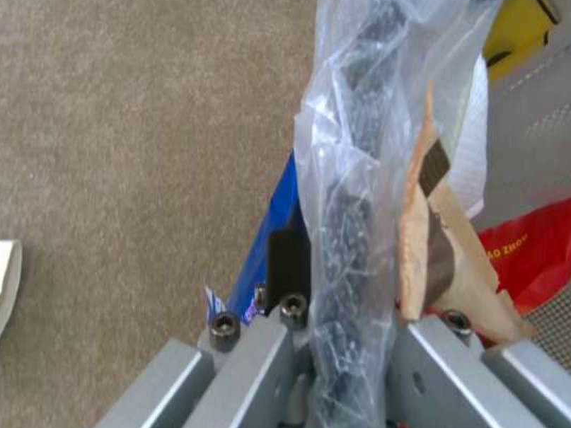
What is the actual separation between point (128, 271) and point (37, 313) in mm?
102

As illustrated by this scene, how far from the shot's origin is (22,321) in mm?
372

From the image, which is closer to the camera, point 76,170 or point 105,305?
point 105,305

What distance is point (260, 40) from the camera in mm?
521

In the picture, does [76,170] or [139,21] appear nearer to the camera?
[76,170]

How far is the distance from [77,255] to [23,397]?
12.2 cm

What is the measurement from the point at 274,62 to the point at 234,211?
188 mm

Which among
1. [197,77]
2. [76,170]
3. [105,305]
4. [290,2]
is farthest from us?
[290,2]

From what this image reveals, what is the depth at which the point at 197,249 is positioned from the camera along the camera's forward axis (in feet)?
1.361

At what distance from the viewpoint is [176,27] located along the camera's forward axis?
516 mm

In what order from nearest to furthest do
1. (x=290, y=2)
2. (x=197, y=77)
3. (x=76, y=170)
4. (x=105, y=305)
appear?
1. (x=105, y=305)
2. (x=76, y=170)
3. (x=197, y=77)
4. (x=290, y=2)

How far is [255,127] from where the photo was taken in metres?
0.475

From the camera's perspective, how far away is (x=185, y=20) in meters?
0.521

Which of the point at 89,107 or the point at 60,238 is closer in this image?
the point at 60,238

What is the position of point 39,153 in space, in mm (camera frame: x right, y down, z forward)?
(-311, -57, 431)

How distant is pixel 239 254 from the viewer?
1.376 feet

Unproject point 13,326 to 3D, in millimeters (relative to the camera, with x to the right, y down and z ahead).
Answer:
(-300, 93, 370)

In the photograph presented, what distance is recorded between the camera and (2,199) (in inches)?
16.03

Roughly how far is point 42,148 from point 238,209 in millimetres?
256

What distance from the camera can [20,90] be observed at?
45.6 cm

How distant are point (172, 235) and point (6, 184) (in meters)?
0.209

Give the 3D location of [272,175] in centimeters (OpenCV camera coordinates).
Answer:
(-1.7, -3.8, 45.6)

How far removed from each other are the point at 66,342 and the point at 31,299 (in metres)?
0.056
